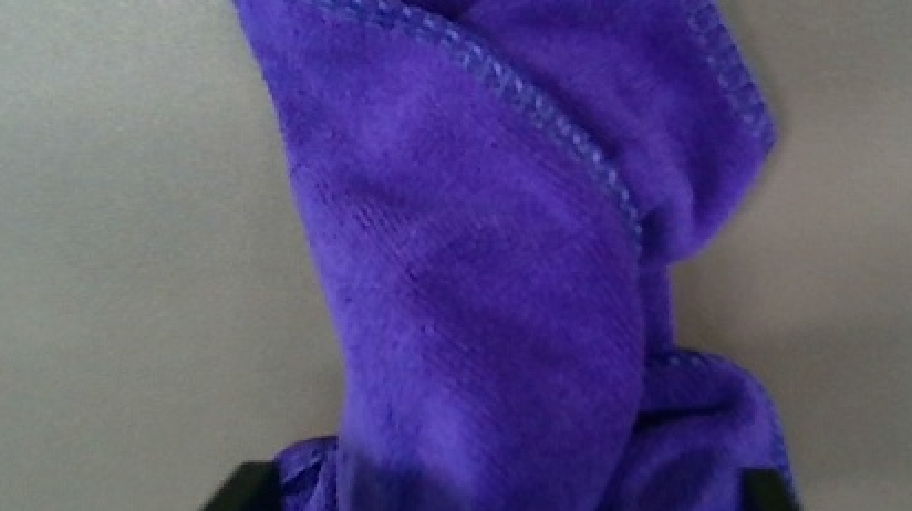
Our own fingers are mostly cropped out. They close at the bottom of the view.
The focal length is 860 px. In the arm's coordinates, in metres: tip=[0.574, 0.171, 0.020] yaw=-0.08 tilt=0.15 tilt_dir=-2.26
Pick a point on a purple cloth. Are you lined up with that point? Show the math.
Purple cloth: pixel (521, 111)
Going straight down, the gripper lands at: (535, 420)
Gap right in the picture ≈ 0.004 m
Gap up in the picture ≈ 0.075 m
Picture right, in the arm's axes = (cos(yaw), sin(yaw)) = (cos(-0.08), sin(-0.08)) = (0.997, -0.080)
Picture up, in the arm's axes = (-sin(yaw), cos(yaw)) = (0.080, 0.997)
Move = gap right × picture right + gap up × picture up = 0.004 × (0.997, -0.080) + 0.075 × (0.080, 0.997) = (0.010, 0.074) m
Goal = tip + move = (0.574, 0.171) + (0.010, 0.074) = (0.584, 0.245) m
Distance to move = √(0.010² + 0.074²) = 0.075 m
Lined up (within 0.02 m)? 0.075 ≥ 0.02, so no
